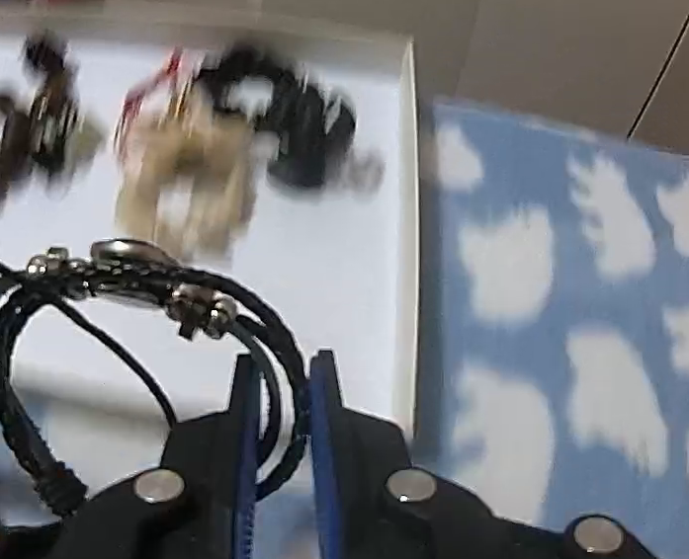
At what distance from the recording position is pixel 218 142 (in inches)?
11.68

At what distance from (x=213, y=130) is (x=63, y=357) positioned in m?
0.134

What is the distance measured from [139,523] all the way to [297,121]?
0.865 feet

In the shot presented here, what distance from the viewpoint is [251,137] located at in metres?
0.310

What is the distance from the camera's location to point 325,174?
32.3cm

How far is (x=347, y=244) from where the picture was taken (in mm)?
304

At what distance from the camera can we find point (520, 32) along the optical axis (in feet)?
3.388

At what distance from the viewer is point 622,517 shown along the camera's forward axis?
0.245 m

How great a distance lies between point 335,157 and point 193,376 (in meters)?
0.145

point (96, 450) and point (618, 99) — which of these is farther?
point (618, 99)

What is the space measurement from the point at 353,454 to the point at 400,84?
313 mm

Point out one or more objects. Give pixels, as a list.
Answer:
- black cord bracelet (122,291)

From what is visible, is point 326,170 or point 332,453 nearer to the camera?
point 332,453

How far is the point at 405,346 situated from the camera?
0.838ft

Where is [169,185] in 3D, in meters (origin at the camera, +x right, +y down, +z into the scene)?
(-0.089, -0.048, 0.300)

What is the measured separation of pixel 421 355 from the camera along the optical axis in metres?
0.279

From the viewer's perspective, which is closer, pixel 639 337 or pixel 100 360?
pixel 100 360

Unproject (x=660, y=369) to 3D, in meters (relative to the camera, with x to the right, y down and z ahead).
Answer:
(0.165, 0.050, 0.285)
